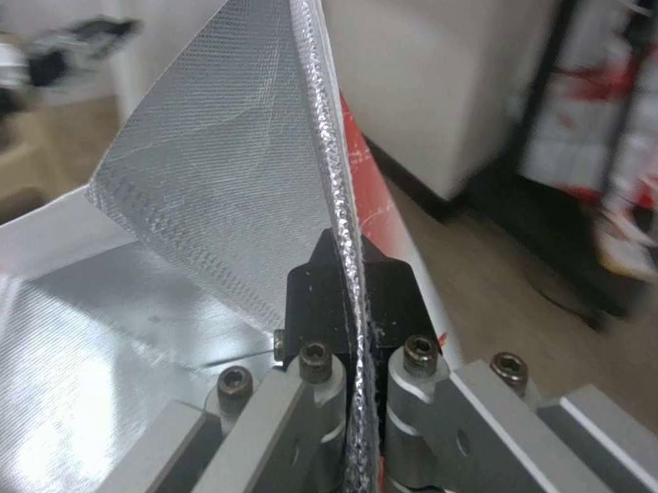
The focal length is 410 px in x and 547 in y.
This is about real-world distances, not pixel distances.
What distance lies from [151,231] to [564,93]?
3.076 feet

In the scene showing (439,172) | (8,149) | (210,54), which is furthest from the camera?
(439,172)

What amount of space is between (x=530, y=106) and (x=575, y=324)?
36.5 cm

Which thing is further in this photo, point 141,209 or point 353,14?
point 353,14

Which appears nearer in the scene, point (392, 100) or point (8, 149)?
point (8, 149)

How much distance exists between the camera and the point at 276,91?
16.4 cm

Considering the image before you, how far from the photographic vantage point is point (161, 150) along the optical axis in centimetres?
17.4

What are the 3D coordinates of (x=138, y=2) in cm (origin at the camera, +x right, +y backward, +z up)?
(-35.3, -72.8, 33.9)

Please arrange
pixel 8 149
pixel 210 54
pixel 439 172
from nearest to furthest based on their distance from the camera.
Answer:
pixel 210 54 < pixel 8 149 < pixel 439 172

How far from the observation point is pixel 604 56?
2.954 ft

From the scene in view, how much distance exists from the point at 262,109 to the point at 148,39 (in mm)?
740

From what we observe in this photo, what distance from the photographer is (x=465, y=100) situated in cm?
88.9

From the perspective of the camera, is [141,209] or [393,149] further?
[393,149]

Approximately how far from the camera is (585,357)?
33.52 inches

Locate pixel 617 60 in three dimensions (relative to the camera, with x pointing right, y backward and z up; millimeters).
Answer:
(603, -883, 293)

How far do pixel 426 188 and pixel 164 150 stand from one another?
3.020 ft

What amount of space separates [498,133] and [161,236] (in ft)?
3.30

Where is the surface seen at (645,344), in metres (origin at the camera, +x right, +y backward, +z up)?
(0.661, -0.881, -0.153)

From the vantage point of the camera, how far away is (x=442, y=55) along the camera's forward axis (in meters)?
0.89

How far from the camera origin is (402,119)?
40.51 inches

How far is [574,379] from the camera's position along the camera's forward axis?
81.9cm

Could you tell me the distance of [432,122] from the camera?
3.174ft

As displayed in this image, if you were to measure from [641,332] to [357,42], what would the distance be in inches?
32.07
